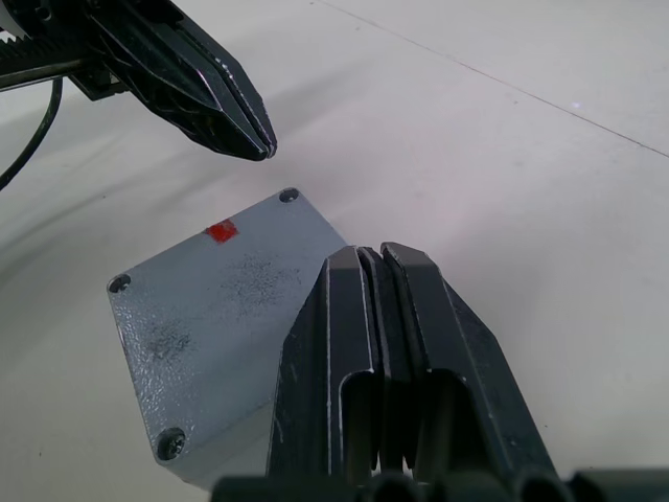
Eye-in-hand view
- Depth reading at the spot at pixel x=200, y=82? No need to be exact.
- 123 mm
- Depth reading at the spot at pixel x=198, y=178? No need to be exact.
- 240 mm
- Depth reading at the spot at pixel x=554, y=177? No need to be exact.
- 205 mm
- Depth reading at the spot at pixel x=189, y=315? No need to be exact.
- 118 mm
- Depth reading at the spot at pixel x=251, y=334? No need to be exact.
- 111 mm
- Depth reading at the spot at pixel x=243, y=232? No need to be exact.
- 137 mm
